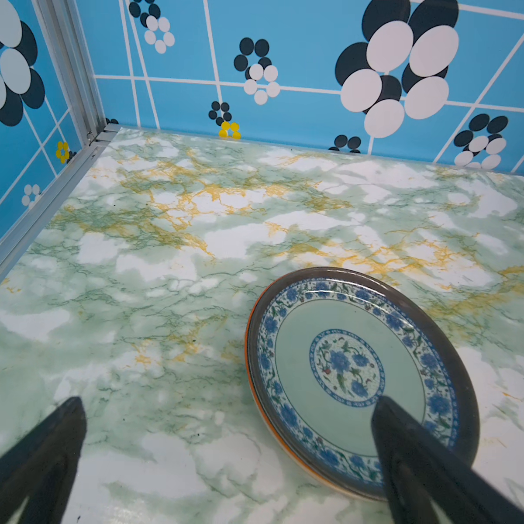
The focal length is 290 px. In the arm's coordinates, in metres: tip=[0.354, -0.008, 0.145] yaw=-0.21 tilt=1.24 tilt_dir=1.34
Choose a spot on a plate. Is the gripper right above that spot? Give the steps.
Plate: at (343, 344)
Going straight down, the gripper lands at: (213, 482)
Error right in the picture ≈ 0.098 m
Error up in the picture ≈ 0.076 m
Picture right, in the arm's axes = (cos(yaw), sin(yaw)) = (cos(-0.21), sin(-0.21)) = (0.978, -0.208)
Picture up, in the arm's axes = (-sin(yaw), cos(yaw)) = (0.208, 0.978)
Move = error right · picture right + error up · picture up = 0.098 · (0.978, -0.208) + 0.076 · (0.208, 0.978) = (0.112, 0.054) m
New position = tip + move = (0.354, -0.008) + (0.112, 0.054) = (0.466, 0.046) m
Distance to move = √(0.112² + 0.054²) = 0.124 m
Lined up (within 0.02 m)? 0.124 ≥ 0.02, so no
